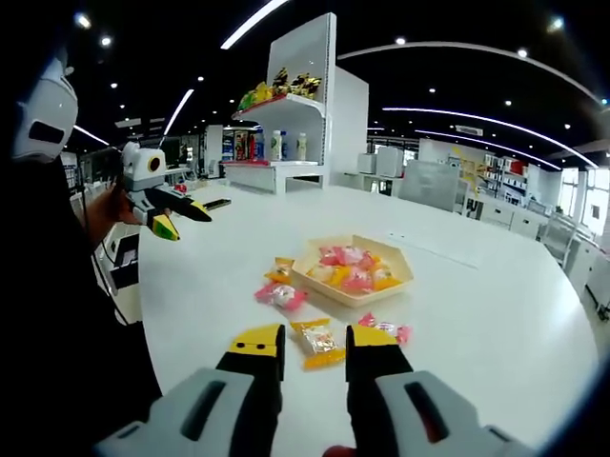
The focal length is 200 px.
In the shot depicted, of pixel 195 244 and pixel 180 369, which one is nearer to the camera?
pixel 180 369

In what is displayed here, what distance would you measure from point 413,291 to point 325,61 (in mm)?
1327

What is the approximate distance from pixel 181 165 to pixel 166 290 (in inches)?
260.22

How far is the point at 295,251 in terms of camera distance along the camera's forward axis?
429 mm

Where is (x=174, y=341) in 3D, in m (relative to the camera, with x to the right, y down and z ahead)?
(-0.172, 0.139, 0.176)

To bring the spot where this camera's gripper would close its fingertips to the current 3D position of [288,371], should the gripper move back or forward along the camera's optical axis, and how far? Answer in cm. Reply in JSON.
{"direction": "forward", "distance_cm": 4.2}

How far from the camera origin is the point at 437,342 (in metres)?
0.194

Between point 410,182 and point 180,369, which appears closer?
point 180,369

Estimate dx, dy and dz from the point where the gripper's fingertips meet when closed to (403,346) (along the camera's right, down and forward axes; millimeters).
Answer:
(99, 87, 70)

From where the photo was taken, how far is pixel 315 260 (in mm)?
384

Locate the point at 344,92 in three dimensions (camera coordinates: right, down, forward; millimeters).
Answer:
(501, -2205, 2661)

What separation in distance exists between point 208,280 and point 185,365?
0.573ft

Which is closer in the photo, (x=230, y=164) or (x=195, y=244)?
(x=195, y=244)

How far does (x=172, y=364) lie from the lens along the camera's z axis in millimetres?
145

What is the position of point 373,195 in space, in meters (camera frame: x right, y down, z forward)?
(0.342, -0.195, 1.105)

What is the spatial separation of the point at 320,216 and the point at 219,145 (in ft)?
22.838

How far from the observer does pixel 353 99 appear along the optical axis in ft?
9.339

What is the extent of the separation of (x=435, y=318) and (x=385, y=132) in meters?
6.577

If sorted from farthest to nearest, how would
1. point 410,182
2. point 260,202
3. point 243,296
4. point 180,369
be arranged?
point 410,182
point 260,202
point 243,296
point 180,369

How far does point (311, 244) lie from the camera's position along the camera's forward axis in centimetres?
40.3

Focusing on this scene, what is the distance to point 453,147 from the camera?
5.186 metres

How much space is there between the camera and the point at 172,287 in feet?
0.902

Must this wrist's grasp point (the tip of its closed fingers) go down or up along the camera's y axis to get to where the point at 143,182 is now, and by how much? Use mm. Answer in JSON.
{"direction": "up", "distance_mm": 133}

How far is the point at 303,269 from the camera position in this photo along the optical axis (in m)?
0.334

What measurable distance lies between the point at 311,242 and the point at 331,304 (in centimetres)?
15.5

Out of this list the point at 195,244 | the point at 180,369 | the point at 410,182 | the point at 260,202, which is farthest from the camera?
the point at 410,182

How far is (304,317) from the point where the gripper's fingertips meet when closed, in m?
0.139
